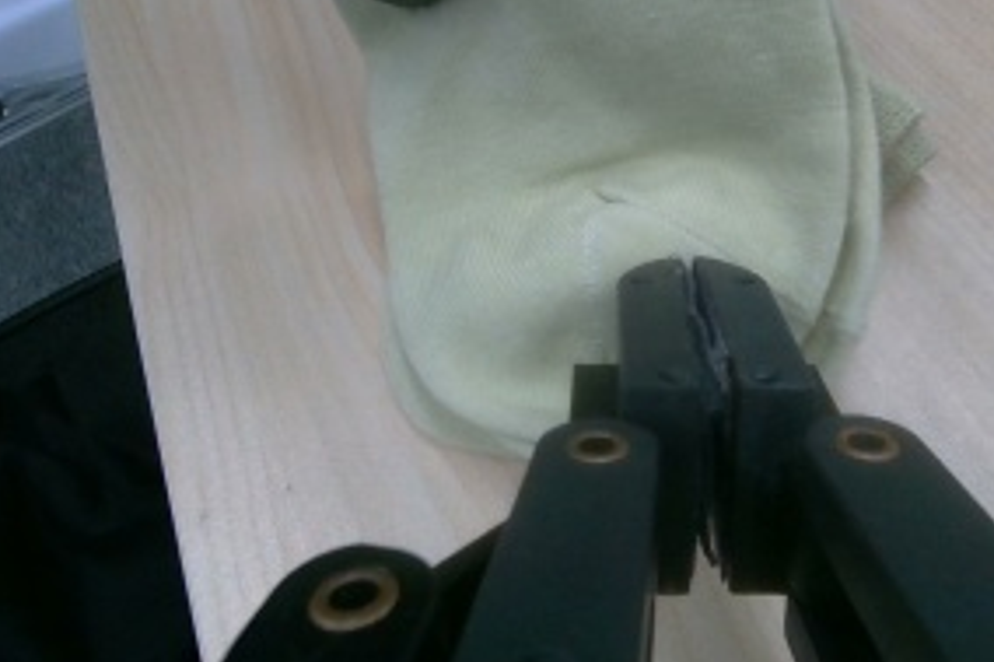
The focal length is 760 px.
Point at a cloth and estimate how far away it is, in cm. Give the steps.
Pixel: (635, 113)
Endpoints: (384, 208), (854, 58)
Span in the image = √((854 − 384)² + (208 − 58)²) = 493 px
Real span ≈ 7.4 cm
Depth = focal length × real span / span in the image = 760 × 7.4 / 493 = 11.4 cm
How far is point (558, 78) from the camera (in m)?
0.106
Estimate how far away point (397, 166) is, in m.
0.121
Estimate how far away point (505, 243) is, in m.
0.109
